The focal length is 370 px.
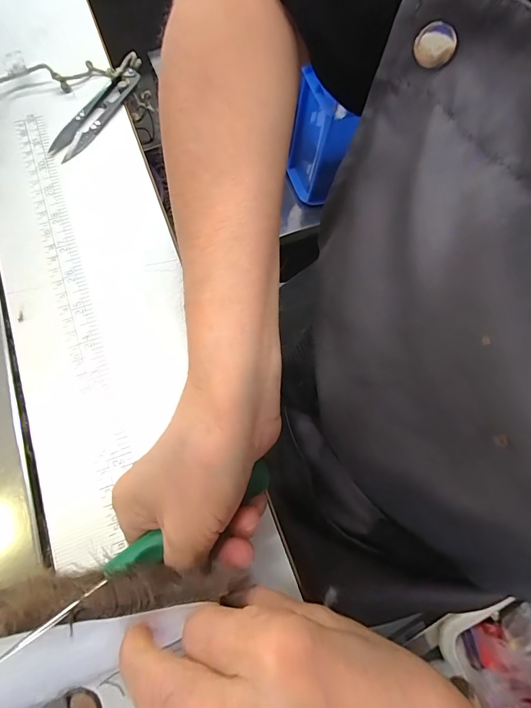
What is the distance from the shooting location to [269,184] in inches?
6.34

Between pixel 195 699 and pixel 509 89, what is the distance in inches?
8.96

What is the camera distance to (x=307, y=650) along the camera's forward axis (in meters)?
0.119

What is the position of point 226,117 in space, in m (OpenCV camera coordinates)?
(-0.017, -0.101, 0.151)

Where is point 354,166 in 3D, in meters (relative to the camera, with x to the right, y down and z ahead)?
(0.047, -0.101, 0.196)

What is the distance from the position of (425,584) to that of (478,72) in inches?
13.63

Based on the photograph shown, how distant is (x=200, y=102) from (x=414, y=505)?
9.62 inches

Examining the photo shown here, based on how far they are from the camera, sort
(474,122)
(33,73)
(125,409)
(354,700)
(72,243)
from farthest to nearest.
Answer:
(33,73)
(72,243)
(125,409)
(474,122)
(354,700)

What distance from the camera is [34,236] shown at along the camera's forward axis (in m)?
0.249

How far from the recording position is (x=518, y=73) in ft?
0.411

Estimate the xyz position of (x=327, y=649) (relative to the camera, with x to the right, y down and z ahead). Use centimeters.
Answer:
(1.9, 9.2, 12.1)

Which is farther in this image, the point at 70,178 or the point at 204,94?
the point at 70,178

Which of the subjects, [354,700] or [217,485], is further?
[217,485]

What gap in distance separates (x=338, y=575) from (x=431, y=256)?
0.284 m

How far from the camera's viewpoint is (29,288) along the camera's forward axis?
23.7 cm

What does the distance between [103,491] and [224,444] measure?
0.107 m

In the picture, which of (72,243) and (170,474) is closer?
(170,474)

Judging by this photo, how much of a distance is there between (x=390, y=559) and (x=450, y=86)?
34.3 cm

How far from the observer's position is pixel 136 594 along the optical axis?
15.5 cm

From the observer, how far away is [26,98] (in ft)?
0.918

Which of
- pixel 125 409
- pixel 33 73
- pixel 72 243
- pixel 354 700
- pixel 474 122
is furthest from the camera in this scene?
pixel 33 73

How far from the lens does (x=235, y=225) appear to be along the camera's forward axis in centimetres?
15.4

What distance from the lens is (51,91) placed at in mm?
285
